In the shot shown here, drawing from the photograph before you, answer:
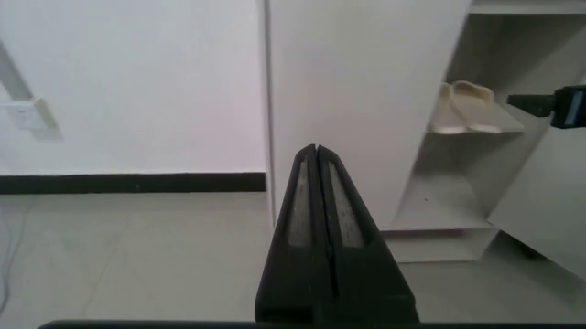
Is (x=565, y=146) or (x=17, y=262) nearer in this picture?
(x=565, y=146)

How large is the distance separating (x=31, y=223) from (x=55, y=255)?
11.4 centimetres

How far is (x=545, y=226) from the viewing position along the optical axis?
0.451m

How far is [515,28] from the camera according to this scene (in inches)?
18.42

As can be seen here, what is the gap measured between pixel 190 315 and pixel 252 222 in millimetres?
208

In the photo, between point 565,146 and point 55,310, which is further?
point 55,310

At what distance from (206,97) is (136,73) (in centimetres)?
12.5

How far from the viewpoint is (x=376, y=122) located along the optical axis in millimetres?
361

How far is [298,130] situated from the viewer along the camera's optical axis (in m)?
0.362

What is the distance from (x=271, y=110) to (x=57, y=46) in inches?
16.65

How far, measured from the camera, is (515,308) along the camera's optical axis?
52.9 centimetres

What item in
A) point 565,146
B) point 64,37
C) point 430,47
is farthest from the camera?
point 64,37

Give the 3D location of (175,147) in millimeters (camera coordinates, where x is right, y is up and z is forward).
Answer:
(-244, 44, 617)

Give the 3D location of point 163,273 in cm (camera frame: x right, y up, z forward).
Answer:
(-24.2, -19.8, 55.2)

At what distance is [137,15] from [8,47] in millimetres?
232

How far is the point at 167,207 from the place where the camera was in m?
0.654

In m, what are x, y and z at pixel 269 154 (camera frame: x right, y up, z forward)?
(-0.029, 0.018, 0.381)

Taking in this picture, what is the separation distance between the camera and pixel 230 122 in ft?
1.928

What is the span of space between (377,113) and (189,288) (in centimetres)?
44.3

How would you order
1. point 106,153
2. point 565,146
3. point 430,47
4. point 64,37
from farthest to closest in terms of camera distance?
point 106,153
point 64,37
point 565,146
point 430,47

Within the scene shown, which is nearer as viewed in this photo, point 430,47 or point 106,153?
point 430,47

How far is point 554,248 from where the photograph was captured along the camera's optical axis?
0.453 m

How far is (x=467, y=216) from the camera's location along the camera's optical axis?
0.537 meters
